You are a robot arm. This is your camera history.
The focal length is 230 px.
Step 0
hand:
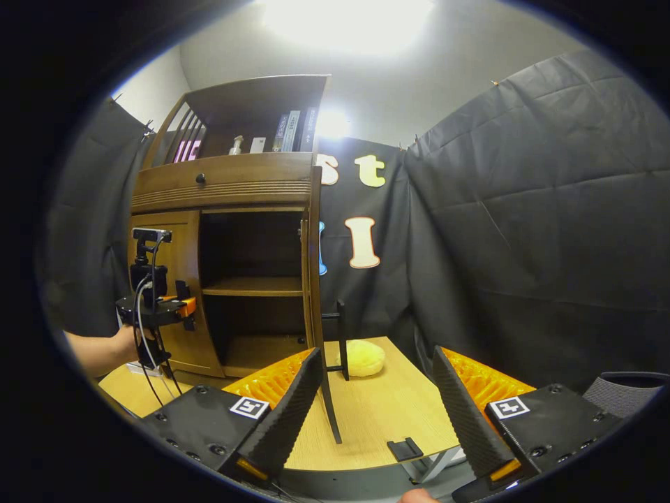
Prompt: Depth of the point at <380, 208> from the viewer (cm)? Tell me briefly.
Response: That's 138 cm.

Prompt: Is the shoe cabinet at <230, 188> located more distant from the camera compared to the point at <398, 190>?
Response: no

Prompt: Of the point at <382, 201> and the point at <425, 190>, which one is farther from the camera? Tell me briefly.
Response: The point at <382, 201> is further.

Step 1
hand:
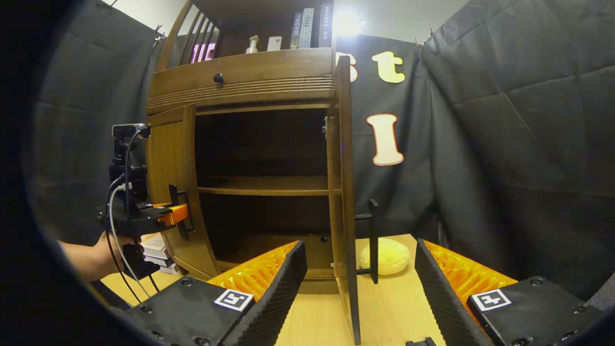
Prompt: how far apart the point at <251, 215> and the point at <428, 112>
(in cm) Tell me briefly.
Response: 117 cm

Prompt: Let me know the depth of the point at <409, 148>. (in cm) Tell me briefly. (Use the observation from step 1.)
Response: Roughly 120 cm from the viewpoint.

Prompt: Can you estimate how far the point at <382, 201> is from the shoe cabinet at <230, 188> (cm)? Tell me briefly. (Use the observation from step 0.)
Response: Looks like 108 cm.

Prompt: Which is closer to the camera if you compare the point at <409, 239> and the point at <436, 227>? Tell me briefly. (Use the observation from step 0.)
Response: The point at <436, 227> is closer to the camera.

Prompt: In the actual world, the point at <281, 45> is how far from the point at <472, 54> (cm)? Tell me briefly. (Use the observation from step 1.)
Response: 83 cm

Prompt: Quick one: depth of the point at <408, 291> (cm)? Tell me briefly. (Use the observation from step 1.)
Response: Estimated at 51 cm.

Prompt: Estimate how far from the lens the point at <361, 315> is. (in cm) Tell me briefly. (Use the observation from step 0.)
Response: 128 cm or so.

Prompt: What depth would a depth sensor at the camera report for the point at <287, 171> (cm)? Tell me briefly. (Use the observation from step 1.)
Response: 90 cm from the camera.

